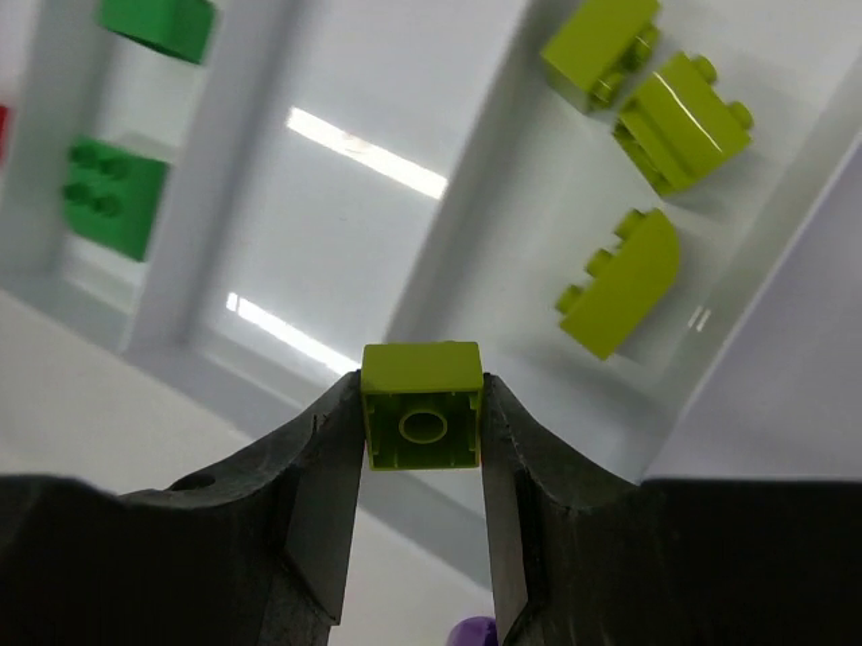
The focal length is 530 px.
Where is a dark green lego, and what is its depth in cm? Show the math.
Position in the image: (112, 191)
Opposite edges: (97, 241), (122, 149)
Apparent size = sqrt((122 - 97)^2 + (241 - 149)^2) = 95 px
True size ≈ 4.2 cm
Distance from the camera = focal length * true size / apparent size = 530 * 4.2 / 95 = 23.4 cm
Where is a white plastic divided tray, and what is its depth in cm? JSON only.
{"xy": [384, 181], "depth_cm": 21.2}
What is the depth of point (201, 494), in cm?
6.7
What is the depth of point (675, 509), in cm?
3.2
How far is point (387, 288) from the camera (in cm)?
21.9
